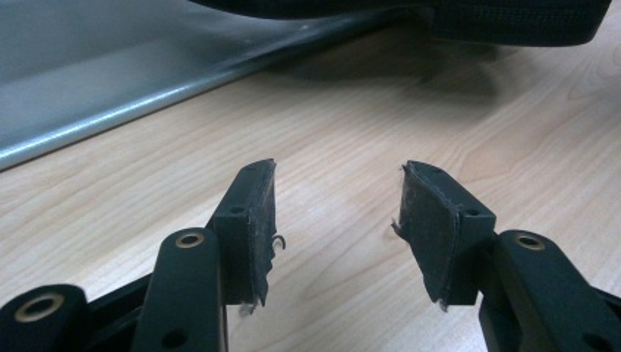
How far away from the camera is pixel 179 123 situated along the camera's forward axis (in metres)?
0.21

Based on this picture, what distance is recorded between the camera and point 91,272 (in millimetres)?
147

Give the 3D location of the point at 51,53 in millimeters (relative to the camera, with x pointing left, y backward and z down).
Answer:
(202, -246, -96)

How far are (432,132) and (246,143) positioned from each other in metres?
0.12

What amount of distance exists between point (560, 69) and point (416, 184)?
0.25 metres

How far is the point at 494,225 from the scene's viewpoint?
0.07 m

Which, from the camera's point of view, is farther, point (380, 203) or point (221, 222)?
point (380, 203)

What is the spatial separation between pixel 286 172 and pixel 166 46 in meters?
0.16

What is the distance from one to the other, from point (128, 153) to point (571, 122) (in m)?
0.29

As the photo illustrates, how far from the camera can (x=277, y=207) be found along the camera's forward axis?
6.71 inches

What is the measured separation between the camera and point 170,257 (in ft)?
0.21

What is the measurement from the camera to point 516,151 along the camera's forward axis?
0.20 metres

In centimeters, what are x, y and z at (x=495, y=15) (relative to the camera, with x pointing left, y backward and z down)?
(-8.9, -15.1, -7.7)

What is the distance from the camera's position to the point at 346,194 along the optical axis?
17.6cm

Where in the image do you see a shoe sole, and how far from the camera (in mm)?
[514,22], 152 mm

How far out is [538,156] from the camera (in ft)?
0.65

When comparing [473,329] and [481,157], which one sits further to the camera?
[481,157]

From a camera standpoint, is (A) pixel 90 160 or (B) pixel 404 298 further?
(A) pixel 90 160
